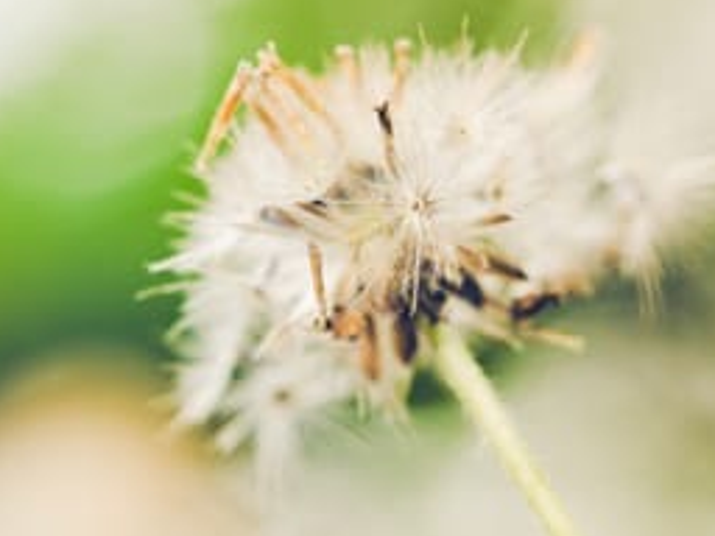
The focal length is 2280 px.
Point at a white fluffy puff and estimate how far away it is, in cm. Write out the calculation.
Pixel: (397, 224)
Opposite edges: (174, 330), (710, 163)
Size in the image = sqrt((710 - 174)**2 + (330 - 163)**2) = 561 px
True size ~ 2.4 cm
Depth = focal length * true size / size in the image = 2280 * 2.4 / 561 = 9.8 cm
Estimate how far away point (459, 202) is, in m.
0.10
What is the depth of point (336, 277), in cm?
9.5
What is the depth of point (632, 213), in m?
0.11
